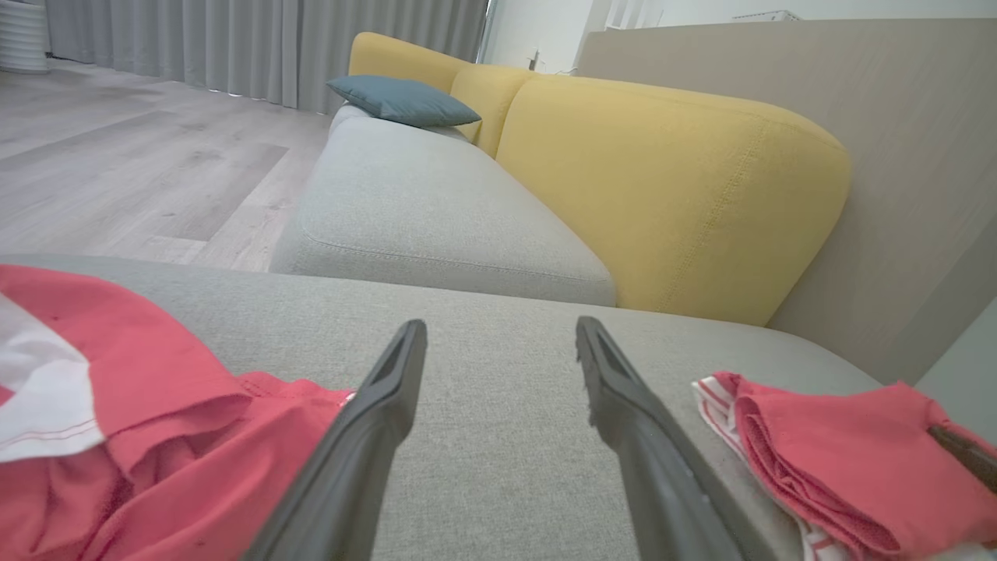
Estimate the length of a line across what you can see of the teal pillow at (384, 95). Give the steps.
True size ≈ 65.8 cm
Opposite edges: (328, 82), (480, 119)
Size in the image = √((480 - 328)² + (119 - 82)²) = 156 px
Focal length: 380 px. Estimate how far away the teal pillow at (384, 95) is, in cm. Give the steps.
Distance from the camera = focal length × true size / size in the image = 380 × 65.8 / 156 = 160.3 cm
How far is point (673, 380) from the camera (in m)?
0.345
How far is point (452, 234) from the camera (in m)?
0.594
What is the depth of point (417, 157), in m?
0.912
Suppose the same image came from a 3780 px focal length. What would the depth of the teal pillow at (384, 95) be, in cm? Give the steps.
Distance from the camera = focal length × true size / size in the image = 3780 × 65.8 / 156 = 1594.4 cm
